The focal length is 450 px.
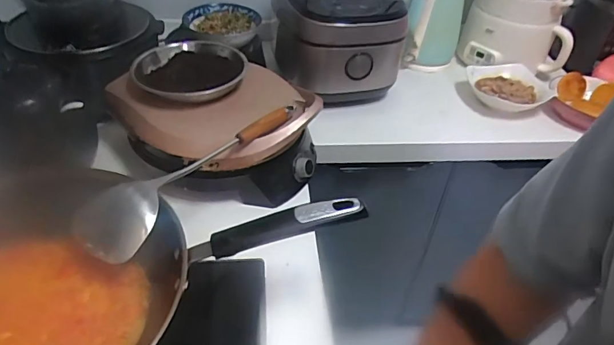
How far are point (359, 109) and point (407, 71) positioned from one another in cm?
20.8

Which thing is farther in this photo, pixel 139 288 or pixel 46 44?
pixel 46 44

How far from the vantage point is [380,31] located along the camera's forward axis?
2.783 ft

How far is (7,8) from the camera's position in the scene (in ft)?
2.862

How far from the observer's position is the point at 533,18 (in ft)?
3.368

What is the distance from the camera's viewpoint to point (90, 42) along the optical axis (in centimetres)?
78.7

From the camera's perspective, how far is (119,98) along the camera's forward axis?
0.732m

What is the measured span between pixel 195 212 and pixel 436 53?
72.3cm

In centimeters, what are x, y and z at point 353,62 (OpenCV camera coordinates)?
(9.1, -21.4, 86.7)

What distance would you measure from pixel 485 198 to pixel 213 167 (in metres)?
0.655

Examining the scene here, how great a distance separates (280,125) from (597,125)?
0.479m

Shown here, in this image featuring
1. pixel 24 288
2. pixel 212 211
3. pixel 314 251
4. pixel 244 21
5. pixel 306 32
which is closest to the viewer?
pixel 24 288

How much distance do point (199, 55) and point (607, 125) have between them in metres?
0.669

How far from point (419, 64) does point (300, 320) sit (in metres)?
0.723

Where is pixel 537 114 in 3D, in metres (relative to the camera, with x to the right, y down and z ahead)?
(0.505, -0.127, 0.978)

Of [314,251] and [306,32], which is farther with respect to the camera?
[306,32]

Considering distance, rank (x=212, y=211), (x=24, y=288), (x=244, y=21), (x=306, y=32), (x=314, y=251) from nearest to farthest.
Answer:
(x=24, y=288) < (x=314, y=251) < (x=212, y=211) < (x=306, y=32) < (x=244, y=21)

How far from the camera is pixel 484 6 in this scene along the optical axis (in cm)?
102.0

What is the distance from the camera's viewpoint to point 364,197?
991 mm

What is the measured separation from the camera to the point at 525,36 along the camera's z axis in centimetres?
105.4

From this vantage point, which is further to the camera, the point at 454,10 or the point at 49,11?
the point at 454,10

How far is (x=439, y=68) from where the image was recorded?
1.126 m

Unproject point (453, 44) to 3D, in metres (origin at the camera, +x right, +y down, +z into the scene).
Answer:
(0.361, -0.315, 1.096)
